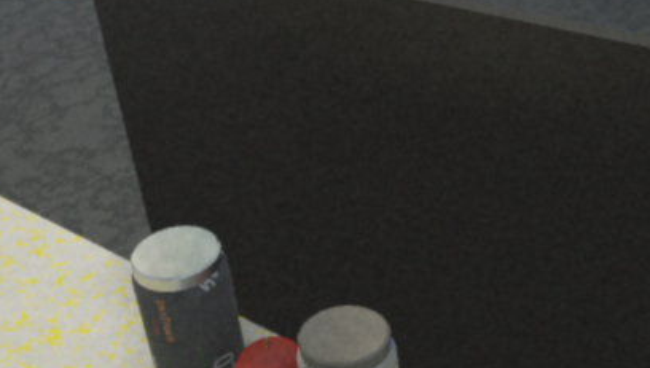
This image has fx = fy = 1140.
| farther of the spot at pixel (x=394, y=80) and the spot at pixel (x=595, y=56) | The spot at pixel (x=394, y=80) |
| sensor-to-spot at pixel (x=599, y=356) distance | 1.3 meters |
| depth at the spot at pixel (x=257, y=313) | 1.8 meters |
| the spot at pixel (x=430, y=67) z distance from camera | 1.3 meters |
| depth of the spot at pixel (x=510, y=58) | 1.2 meters |
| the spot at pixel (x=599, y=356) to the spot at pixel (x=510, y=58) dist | 0.4 meters |
